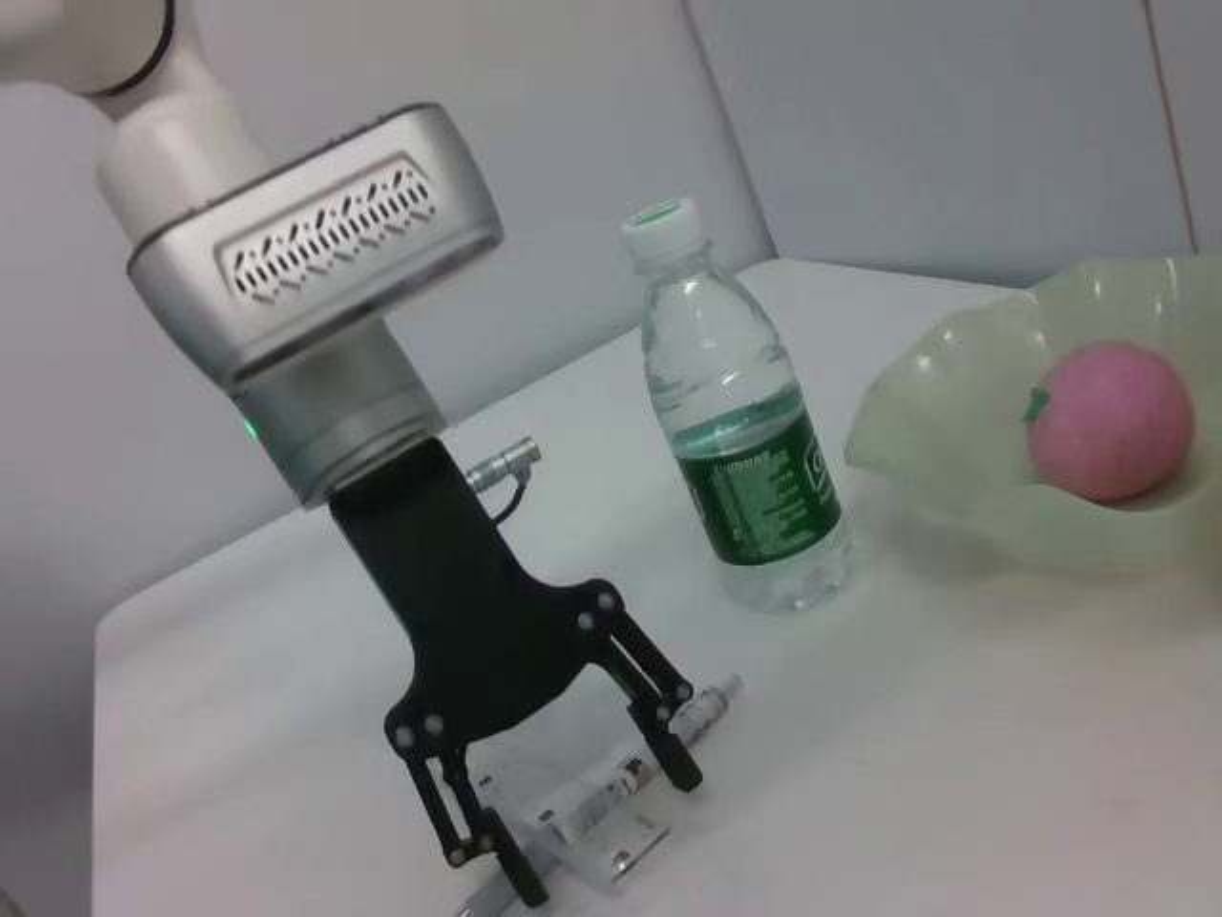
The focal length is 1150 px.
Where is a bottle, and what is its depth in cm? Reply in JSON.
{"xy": [718, 371], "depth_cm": 45.5}
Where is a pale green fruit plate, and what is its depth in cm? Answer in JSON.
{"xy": [940, 428], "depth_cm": 52.3}
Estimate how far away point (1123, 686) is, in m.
0.38
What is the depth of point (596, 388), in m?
0.84
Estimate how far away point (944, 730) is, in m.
0.40
